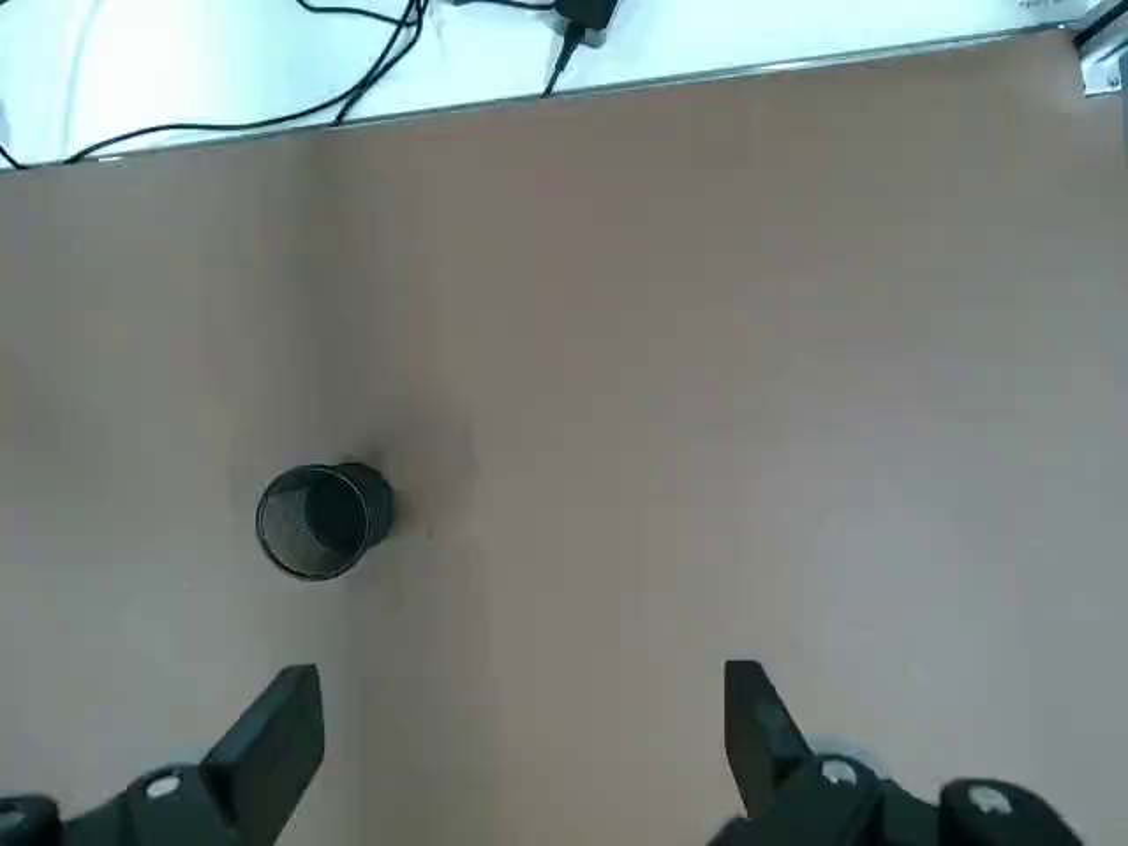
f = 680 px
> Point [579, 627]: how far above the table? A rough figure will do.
Its height is 0 inches.
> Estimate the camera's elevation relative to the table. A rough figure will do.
It's 24 inches up.
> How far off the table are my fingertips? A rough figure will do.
I'd estimate 18 inches.
